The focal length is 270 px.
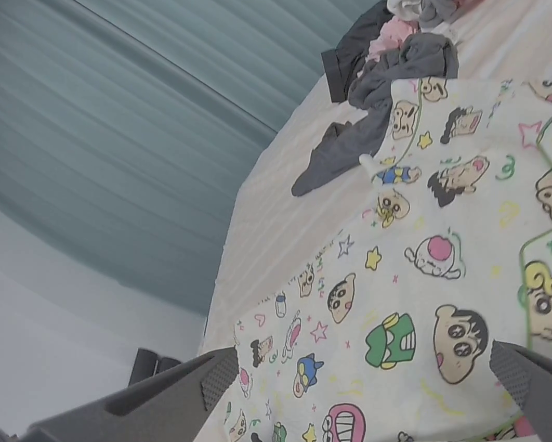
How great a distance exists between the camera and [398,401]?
14.7 centimetres

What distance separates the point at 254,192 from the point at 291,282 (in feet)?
2.19

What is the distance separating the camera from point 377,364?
183 millimetres

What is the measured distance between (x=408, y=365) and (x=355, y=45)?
0.66 meters

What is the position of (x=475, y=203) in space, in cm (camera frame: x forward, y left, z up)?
(16.1, -14.5, 1.3)

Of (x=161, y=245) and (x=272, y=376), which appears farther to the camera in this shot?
(x=161, y=245)

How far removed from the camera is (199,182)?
5.749 ft

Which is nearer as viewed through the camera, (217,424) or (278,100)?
(217,424)

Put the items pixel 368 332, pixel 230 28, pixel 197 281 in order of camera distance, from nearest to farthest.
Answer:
pixel 368 332, pixel 230 28, pixel 197 281

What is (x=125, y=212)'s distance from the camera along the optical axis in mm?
1852

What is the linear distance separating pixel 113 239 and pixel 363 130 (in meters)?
2.09

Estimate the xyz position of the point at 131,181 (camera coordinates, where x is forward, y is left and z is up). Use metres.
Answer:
(1.743, 0.958, 0.249)

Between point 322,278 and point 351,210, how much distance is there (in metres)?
0.10

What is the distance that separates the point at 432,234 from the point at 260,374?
0.987 feet

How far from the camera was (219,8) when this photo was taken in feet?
3.99

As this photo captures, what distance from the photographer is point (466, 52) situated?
0.25 meters

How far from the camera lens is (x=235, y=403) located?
0.38m

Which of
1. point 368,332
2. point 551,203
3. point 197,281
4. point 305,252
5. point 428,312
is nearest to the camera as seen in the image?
point 551,203

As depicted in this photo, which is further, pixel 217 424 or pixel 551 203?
pixel 217 424

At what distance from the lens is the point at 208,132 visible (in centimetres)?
158.0

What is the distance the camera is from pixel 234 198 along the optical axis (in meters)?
1.80

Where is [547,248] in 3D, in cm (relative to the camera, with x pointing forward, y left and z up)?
(9.8, -14.6, -1.7)

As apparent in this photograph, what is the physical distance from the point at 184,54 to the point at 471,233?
1625mm
